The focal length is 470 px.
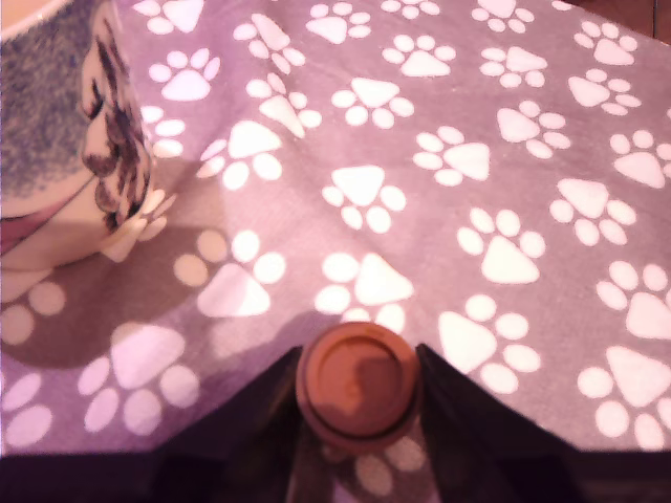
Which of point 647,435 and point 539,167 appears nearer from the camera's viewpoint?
point 647,435

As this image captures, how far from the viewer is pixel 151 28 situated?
0.715 feet

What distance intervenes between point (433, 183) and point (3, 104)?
0.451 feet

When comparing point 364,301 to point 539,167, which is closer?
point 364,301

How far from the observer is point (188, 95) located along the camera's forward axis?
20.0cm

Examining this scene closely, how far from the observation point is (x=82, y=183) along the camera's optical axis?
13.4cm

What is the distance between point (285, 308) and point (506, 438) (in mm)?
85

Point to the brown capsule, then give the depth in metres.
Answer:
(360, 385), 0.111 metres

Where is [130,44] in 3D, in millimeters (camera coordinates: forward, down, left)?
(213, -95, 93)

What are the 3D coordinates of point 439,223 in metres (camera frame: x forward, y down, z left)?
(0.175, -0.012, -0.037)

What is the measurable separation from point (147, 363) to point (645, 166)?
204mm

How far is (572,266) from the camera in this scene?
6.67 inches

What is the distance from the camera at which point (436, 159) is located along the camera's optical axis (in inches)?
7.55

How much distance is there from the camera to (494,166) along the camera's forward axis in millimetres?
192

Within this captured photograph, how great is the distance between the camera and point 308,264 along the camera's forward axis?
0.16 metres

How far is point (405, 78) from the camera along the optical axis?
0.22 meters

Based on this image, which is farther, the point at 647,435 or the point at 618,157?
the point at 618,157

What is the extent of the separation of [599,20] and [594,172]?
0.367 ft
